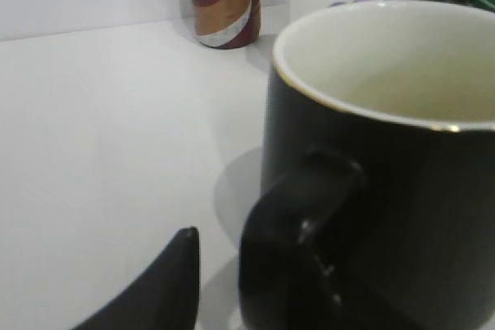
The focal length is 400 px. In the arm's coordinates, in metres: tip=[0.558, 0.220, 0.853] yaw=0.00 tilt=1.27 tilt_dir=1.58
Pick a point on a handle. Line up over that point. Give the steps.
Handle: pixel (304, 304)
Spot straight below the gripper: (243, 327)
Error right in the image: about 0.014 m
Error up in the image: about -0.022 m (measured parallel to the ground, though from here the point appears above the landing spot)
Image right, in the arm's axes = (cos(yaw), sin(yaw)) = (cos(0.00), sin(0.00)) = (1.000, 0.000)
Image up, in the arm's axes = (-sin(yaw), cos(yaw)) = (0.000, 1.000)
Move = error right * image right + error up * image up = 0.014 * (1.000, 0.000) + (-0.022) * (0.000, 1.000) = (0.014, -0.022) m
New position = tip + move = (0.558, 0.220) + (0.014, -0.022) = (0.572, 0.198) m
Length of the move = sqrt(0.014^2 + (-0.022)^2) = 0.026 m
Lined up before the move (within 0.02 m)? 0.026 >= 0.02, so no
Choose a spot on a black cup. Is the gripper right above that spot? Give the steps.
Black cup: pixel (368, 252)
Spot straight below the gripper: (243, 327)
Error right in the image: about 0.030 m
Error up in the image: about -0.011 m (measured parallel to the ground, though from here the point appears above the landing spot)
Image right, in the arm's axes = (cos(yaw), sin(yaw)) = (cos(0.00), sin(0.00)) = (1.000, 0.000)
Image up, in the arm's axes = (-sin(yaw), cos(yaw)) = (0.000, 1.000)
Move = error right * image right + error up * image up = 0.030 * (1.000, 0.000) + (-0.011) * (0.000, 1.000) = (0.030, -0.011) m
New position = tip + move = (0.558, 0.220) + (0.030, -0.011) = (0.588, 0.209) m
Length of the move = sqrt(0.030^2 + (-0.011)^2) = 0.032 m
Lined up (within 0.02 m)? 0.032 >= 0.02, so no
